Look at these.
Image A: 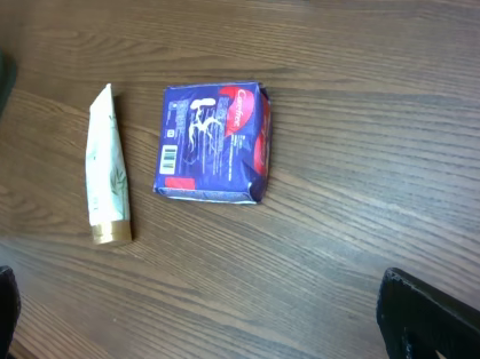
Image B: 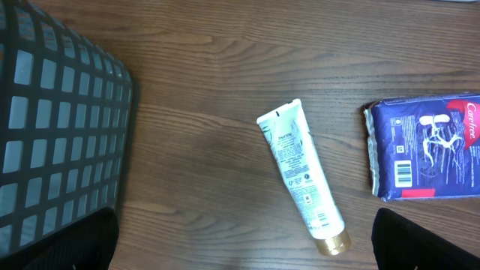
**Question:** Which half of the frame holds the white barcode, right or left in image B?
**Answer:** right

